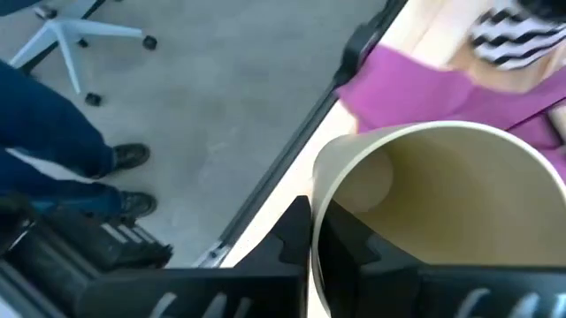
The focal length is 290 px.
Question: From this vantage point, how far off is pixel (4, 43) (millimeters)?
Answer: Around 1352 millimeters.

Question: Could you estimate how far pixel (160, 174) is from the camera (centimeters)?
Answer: Around 123.1 centimeters.

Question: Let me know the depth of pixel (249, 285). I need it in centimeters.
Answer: Around 3.5 centimeters.

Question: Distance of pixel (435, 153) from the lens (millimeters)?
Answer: Around 132 millimeters.

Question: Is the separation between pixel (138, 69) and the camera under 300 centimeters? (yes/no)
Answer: Yes.

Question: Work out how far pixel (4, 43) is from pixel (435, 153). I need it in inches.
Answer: Around 76.5 inches.

